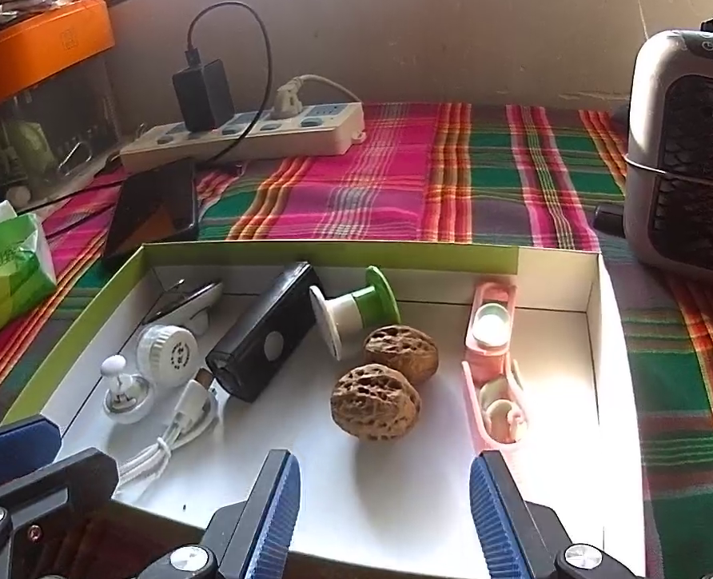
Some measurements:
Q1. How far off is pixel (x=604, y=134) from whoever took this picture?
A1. Around 40 cm.

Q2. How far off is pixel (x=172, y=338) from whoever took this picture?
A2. Around 21 cm.

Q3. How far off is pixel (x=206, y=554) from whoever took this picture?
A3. Around 8 cm.

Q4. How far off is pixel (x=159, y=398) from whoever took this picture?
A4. Around 21 cm.

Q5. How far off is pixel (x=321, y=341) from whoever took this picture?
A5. Around 23 cm.

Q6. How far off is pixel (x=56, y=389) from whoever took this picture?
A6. Around 20 cm.

